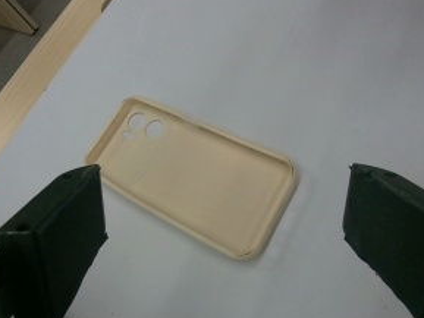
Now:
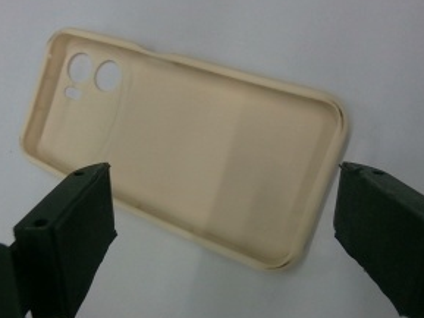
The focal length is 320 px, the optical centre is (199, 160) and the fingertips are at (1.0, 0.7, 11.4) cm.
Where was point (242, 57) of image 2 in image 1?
[241, 131]
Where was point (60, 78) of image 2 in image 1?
[122, 125]
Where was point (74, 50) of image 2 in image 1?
[136, 110]
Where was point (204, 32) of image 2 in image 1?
[221, 114]
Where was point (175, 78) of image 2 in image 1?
[198, 136]
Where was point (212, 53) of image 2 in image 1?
[223, 126]
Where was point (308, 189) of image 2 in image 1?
[268, 213]
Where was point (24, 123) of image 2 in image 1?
[90, 148]
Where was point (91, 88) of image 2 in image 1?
[141, 134]
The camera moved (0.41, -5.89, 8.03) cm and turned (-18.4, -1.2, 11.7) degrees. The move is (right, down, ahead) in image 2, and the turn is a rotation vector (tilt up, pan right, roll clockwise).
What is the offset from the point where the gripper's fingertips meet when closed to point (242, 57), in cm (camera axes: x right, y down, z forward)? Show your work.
In image 1: (241, 131)
Lens distortion: small
With the camera's turn undone = (241, 131) rotated by (18.4, 1.2, -11.7) degrees = (233, 11)
Shift in y = 11 - 57 = -46 px
Pixels from centre = 11 - 160 = -149 px
Depth = (focal length * move down - pixels from centre * move ahead) / shift = (320 * (-5.89) - (-149) * 8.03) / (-46) = (-1884.8 - (-1196.47)) / (-46) = -688.33 / (-46) = 15.0 cm
Right of the camera = (x - centre x) * depth / focal length = (242 - 199) * 15.0 / 320 = 2.0 cm
Down from the camera = (y - centre y) * depth / focal length = (57 - 160) * 15.0 / 320 = -4.8 cm
From the fingertips = (right, down, depth) - fingertips = (2.0, -4.8, 15.0) - (1.0, 0.7, 11.4) = (1.0, -5.5, 3.6) cm
Between the fingers? no
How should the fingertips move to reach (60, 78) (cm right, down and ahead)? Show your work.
In image 1: (122, 125)
Lens distortion: small
With the camera's turn undone = (122, 125) rotated by (18.4, 1.2, -11.7) degrees = (106, 32)
Shift in x = 106 - 60 = 46 px
Pixels from centre = 106 - 199 = -93 px
Depth = (focal length * move right - pixels from centre * move ahead) / shift = (320 * 0.41 - (-93) * 8.03) / 46 = (131.2 - (-746.79)) / 46 = 877.99 / 46 = 19.1 cm
Right of the camera = (x - centre x) * depth / focal length = (60 - 199) * 19.1 / 320 = -8.3 cm
Down from the camera = (y - centre y) * depth / focal length = (78 - 160) * 19.1 / 320 = -4.9 cm
From the fingertips = (right, down, depth) - fingertips = (-8.3, -4.9, 19.1) - (1.0, 0.7, 11.4) = (-9.3, -5.6, 7.7) cm
Between the fingers? no
